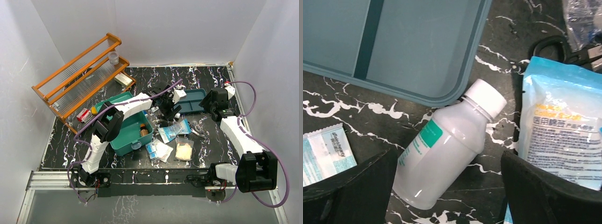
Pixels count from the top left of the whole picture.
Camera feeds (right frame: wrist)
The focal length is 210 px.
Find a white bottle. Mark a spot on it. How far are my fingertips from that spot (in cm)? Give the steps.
Where the fingertips would meet: at (447, 155), depth ≈ 14.9 cm
White bottle: at (449, 143), depth ≈ 13.8 cm
Forward = object depth − fingertip depth = 13.8 − 14.9 = -1.1 cm
Right of the fingertips ≈ 0.1 cm
Down from the fingertips ≈ -0.9 cm
Straight-line distance = √(forward² + right² + down²) = √((-1.1)² + 0.1² + (-0.9)²) = 1.4 cm
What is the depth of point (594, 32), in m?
0.16
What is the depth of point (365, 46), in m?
0.15
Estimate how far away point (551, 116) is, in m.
0.16
